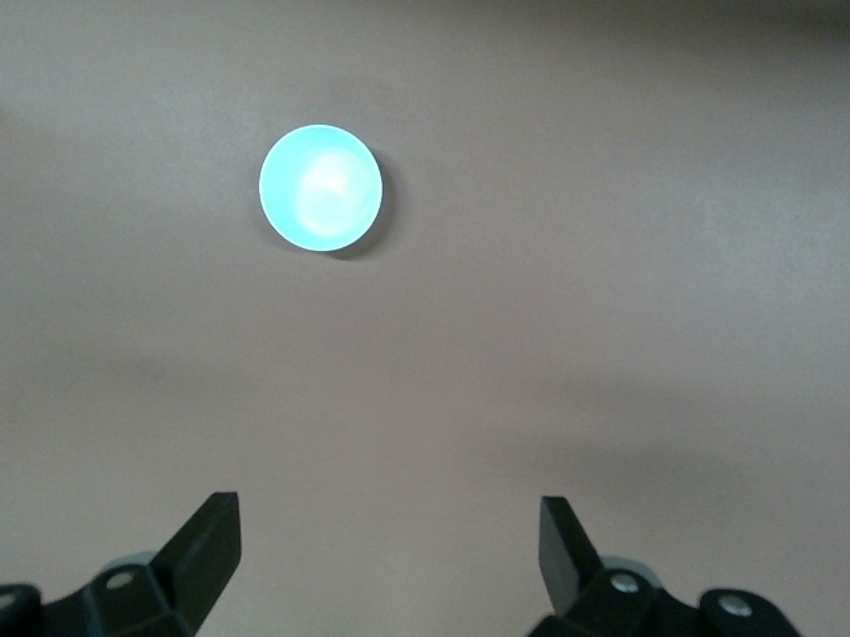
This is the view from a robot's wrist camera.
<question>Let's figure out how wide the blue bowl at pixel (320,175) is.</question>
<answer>11.9 cm.</answer>
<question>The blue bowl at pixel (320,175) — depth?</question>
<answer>53.1 cm.</answer>
